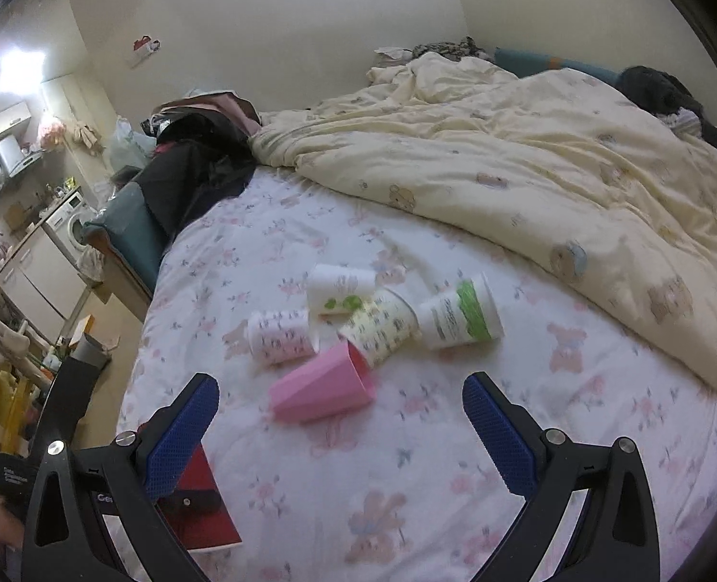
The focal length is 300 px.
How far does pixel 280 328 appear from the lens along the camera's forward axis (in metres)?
0.320

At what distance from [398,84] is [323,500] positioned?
1.293 m

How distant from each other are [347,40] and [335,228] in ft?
4.288

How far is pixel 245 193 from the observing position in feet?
2.460

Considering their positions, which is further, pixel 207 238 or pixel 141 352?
pixel 207 238

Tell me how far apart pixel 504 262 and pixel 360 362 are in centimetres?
23.4

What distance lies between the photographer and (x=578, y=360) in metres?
0.244

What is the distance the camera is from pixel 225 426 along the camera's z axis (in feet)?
0.995

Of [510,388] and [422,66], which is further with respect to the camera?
[422,66]

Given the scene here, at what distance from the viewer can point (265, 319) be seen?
1.078ft

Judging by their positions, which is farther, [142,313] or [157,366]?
[142,313]

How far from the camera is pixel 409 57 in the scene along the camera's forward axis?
1131 millimetres

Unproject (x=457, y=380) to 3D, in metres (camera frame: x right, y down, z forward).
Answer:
(0.105, 0.094, 0.289)

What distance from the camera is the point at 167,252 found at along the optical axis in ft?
1.922

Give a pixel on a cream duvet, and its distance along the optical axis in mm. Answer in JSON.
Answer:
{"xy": [545, 165], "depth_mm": 406}

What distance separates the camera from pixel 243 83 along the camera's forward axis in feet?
3.855

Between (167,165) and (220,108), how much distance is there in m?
0.528

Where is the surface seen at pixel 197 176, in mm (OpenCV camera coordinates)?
(-544, -393, 843)

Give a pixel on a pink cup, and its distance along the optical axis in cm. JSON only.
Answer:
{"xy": [322, 390], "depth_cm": 26.4}
